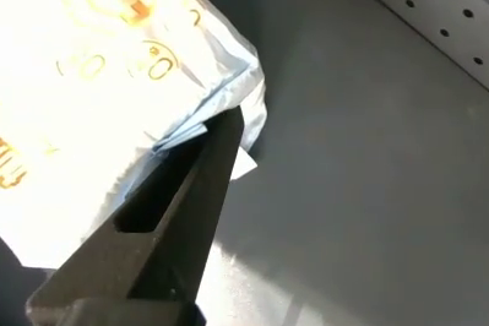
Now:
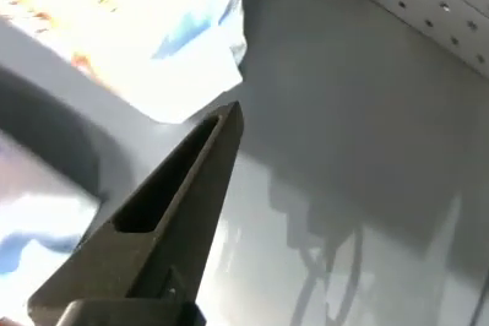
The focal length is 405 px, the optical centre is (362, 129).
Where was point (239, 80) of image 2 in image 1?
[253, 166]
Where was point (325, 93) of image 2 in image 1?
[365, 181]
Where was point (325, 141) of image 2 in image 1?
[361, 250]
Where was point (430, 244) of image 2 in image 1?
out of view
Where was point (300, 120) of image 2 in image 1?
[330, 220]
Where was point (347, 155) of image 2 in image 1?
[389, 269]
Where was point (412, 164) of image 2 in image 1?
[471, 281]
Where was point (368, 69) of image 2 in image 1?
[424, 146]
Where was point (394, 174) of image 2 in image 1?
[447, 295]
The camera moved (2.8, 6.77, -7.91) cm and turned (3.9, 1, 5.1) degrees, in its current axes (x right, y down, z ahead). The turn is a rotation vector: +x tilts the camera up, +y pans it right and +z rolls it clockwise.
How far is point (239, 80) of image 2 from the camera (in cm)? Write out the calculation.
In image 1: (253, 166)
Lens distortion: small
Corrected for the turn = (253, 166) rotated by (-3.9, -1, -5.1) degrees = (249, 204)
Parallax in y = 204 − 80 = 124 px
Pixels from centre = 204 − 129 = 75 px
Depth = (focal length × move down − pixels from centre × move ahead) ÷ parallax = (405 × 6.77 − 75 × (-7.91)) ÷ 124 = (2741.85 − (-593.25)) ÷ 124 = 3335.1 ÷ 124 = 26.9 cm
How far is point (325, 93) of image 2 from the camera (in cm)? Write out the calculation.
In image 1: (365, 181)
Lens distortion: small
Corrected for the turn = (365, 181) rotated by (-3.9, -1, -5.1) degrees = (364, 209)
Parallax in y = 209 − 93 = 116 px
Pixels from centre = 209 − 129 = 80 px
Depth = (focal length × move down − pixels from centre × move ahead) ÷ parallax = (405 × 6.77 − 80 × (-7.91)) ÷ 116 = (2741.85 − (-632.8)) ÷ 116 = 3374.65 ÷ 116 = 29.1 cm
